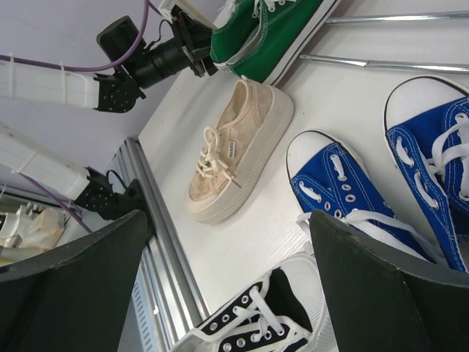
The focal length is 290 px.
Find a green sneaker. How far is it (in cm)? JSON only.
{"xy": [289, 23], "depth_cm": 41.1}
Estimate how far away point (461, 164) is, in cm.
22.4
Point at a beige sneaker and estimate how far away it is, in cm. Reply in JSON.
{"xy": [251, 125], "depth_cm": 41.5}
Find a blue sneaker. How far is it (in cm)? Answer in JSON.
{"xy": [427, 109], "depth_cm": 27.2}
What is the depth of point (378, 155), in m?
0.33
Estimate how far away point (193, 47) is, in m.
0.50
